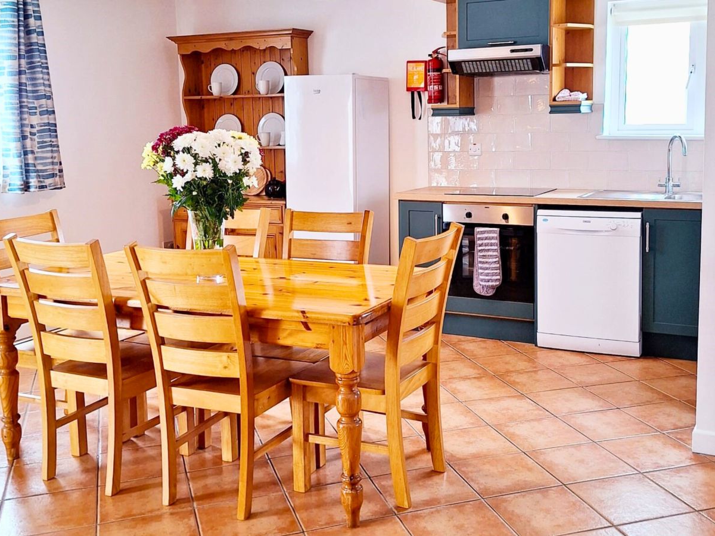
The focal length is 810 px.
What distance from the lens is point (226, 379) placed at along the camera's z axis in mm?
2953

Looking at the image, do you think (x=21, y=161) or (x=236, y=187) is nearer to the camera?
(x=236, y=187)

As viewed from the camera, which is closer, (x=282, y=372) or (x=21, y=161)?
(x=282, y=372)

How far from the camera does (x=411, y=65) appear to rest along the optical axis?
555 centimetres

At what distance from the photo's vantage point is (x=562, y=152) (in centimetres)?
533

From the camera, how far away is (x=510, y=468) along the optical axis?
3.20 metres

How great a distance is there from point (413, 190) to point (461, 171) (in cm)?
51

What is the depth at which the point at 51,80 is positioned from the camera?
554 cm

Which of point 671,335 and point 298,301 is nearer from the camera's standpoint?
point 298,301

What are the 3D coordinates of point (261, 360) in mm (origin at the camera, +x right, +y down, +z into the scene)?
(-375, 359, 3166)

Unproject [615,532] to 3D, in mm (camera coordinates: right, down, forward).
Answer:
(844, 868, 2656)

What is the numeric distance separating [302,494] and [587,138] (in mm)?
3260

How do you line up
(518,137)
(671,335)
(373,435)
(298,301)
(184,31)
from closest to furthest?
1. (298,301)
2. (373,435)
3. (671,335)
4. (518,137)
5. (184,31)

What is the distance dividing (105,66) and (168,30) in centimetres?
83

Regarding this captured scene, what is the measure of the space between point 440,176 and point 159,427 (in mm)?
2886

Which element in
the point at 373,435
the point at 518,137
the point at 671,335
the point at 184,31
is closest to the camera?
the point at 373,435

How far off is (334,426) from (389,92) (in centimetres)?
302

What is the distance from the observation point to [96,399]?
424 cm

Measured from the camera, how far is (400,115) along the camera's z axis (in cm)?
592

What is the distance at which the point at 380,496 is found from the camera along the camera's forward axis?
9.72 feet

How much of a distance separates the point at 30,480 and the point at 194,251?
1299mm

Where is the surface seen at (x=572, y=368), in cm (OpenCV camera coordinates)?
(120, 56, 452)

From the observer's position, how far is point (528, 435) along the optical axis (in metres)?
3.54
